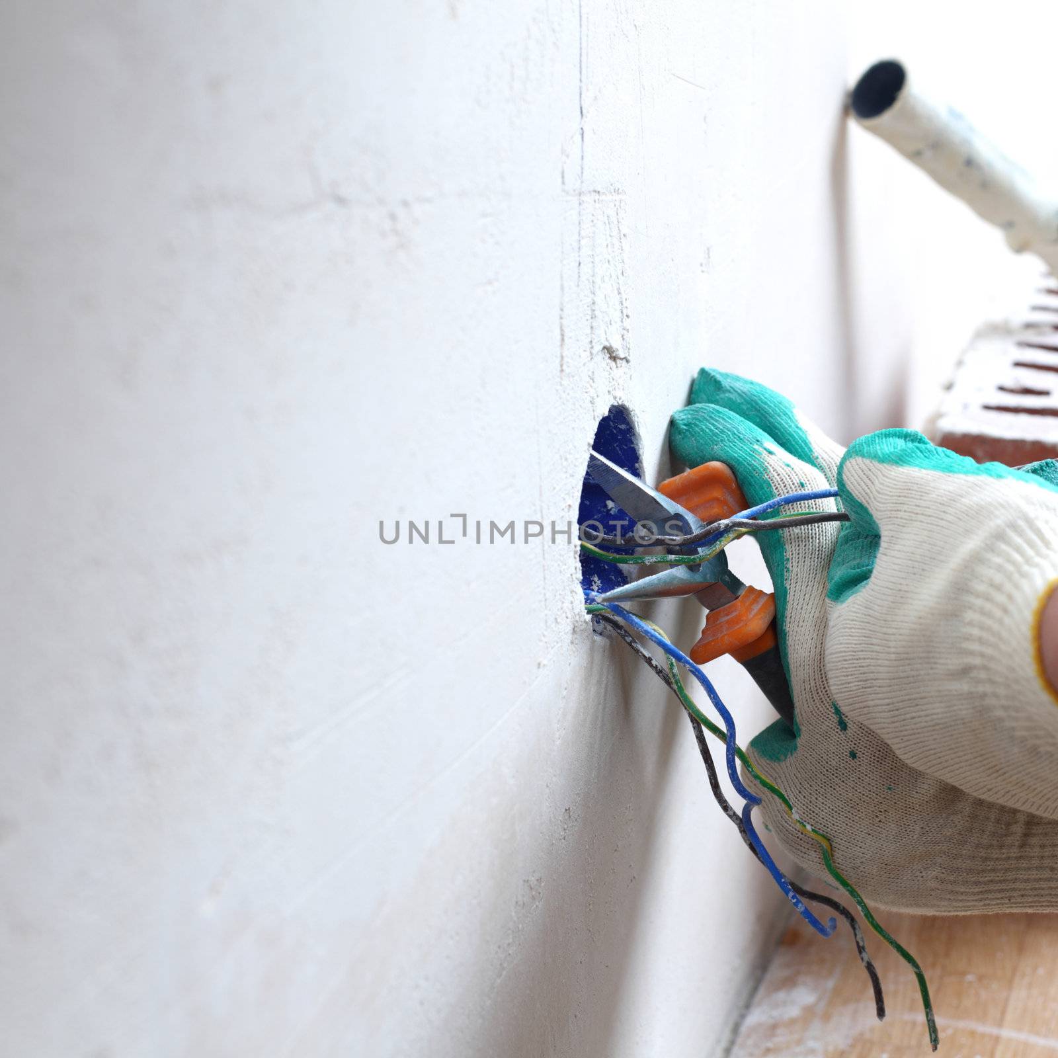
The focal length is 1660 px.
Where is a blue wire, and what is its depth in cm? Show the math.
Pixel: (730, 760)
Edge pixels: (597, 592), (822, 934)
Span in pixels = √((822 − 597)² + (934 − 592)²) = 409 px
Actual span ≈ 12.3 cm
Distance = focal length × actual span / span in pixels = 1660 × 12.3 / 409 = 49.9 cm
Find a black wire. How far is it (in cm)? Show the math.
Pixel: (738, 820)
Edge pixels: (606, 613), (885, 1014)
Span in pixels = √((885 − 606)² + (1014 − 613)²) = 489 px
Actual span ≈ 14.9 cm
Distance = focal length × actual span / span in pixels = 1660 × 14.9 / 489 = 50.6 cm
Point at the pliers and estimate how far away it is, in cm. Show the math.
Pixel: (705, 578)
Edge pixels: (592, 451), (791, 726)
Span in pixels = √((791 − 592)² + (726 − 451)²) = 339 px
Actual span ≈ 10.6 cm
Distance = focal length × actual span / span in pixels = 1660 × 10.6 / 339 = 51.9 cm
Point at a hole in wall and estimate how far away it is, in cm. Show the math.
Pixel: (601, 504)
Edge pixels: (597, 622), (618, 405)
Span in pixels = √((618 − 597)² + (622 − 405)²) = 218 px
Actual span ≈ 6.9 cm
Distance = focal length × actual span / span in pixels = 1660 × 6.9 / 218 = 52.5 cm
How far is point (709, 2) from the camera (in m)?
0.547
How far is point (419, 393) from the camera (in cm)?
39.8
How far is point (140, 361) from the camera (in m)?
0.329
